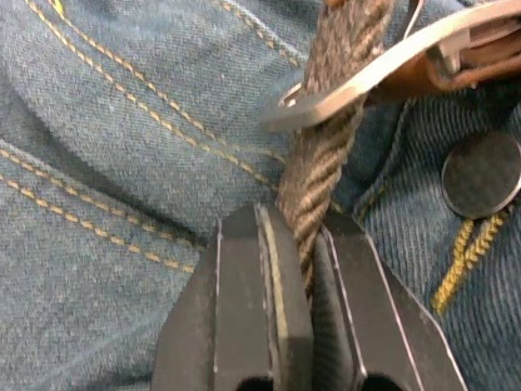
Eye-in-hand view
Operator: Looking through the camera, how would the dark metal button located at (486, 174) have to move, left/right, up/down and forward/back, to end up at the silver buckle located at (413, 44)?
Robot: Left by 1.7cm, then up by 1.9cm, then back by 1.2cm.
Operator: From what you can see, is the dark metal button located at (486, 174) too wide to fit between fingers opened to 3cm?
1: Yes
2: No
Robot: 2
